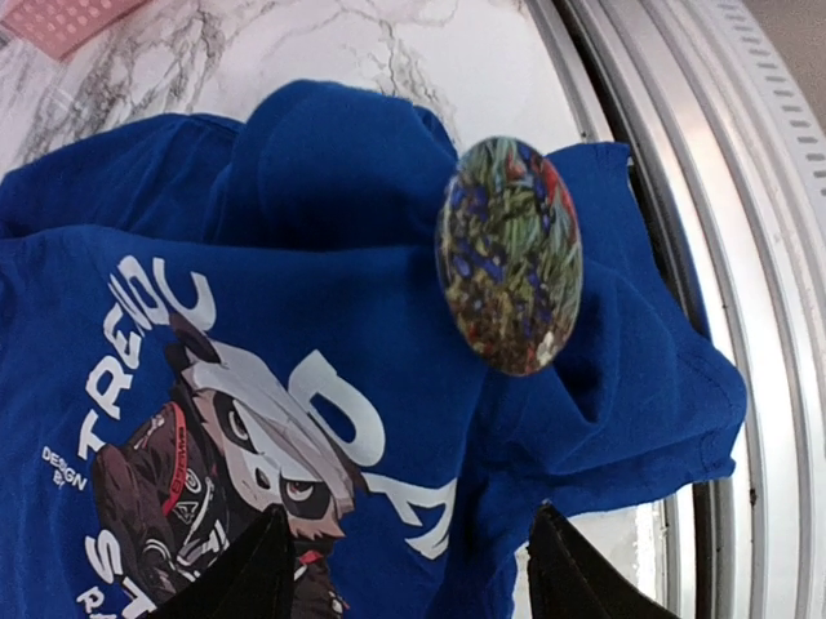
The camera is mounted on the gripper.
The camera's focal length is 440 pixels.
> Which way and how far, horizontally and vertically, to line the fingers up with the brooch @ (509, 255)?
Correction is 1.6 centimetres to the right and 6.3 centimetres up.
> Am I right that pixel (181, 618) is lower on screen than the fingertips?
Yes.
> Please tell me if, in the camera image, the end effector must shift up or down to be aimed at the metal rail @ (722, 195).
Up, as the camera sees it.
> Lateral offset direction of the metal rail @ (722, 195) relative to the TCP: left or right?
My answer: right.
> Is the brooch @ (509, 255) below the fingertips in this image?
No.
